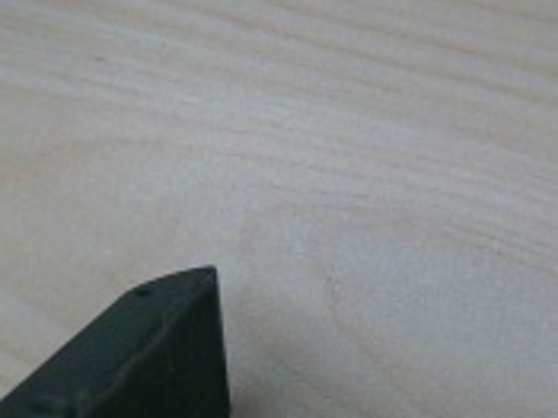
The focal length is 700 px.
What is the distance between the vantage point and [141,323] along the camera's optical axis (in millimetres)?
76

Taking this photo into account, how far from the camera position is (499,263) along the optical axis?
0.356ft

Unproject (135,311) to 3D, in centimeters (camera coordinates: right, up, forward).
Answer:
(-1.5, -1.1, 7.9)

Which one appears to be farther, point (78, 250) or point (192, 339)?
point (78, 250)

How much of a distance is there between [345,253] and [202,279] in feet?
0.113

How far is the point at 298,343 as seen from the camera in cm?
10.8

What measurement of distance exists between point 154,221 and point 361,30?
0.184 feet

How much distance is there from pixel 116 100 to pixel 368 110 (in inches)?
1.89

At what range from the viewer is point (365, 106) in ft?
0.431

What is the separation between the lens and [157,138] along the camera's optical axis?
0.446ft

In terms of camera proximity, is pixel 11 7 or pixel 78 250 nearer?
pixel 78 250

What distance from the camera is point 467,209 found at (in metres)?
0.115

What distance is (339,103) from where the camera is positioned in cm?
13.3

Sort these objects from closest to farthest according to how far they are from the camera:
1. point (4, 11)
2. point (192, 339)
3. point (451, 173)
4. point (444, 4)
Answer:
point (192, 339) < point (451, 173) < point (444, 4) < point (4, 11)

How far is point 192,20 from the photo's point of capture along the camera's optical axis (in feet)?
0.498

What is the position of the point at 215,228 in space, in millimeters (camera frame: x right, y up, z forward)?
(-10, -3, 123)

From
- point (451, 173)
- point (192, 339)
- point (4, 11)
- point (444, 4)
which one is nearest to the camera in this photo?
point (192, 339)

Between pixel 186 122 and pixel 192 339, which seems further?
pixel 186 122

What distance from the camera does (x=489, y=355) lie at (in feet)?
0.329

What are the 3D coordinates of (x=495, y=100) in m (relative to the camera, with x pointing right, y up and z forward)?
(0.041, 0.021, 0.127)

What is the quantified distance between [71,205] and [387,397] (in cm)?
6.5

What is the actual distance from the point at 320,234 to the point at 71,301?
0.041 meters
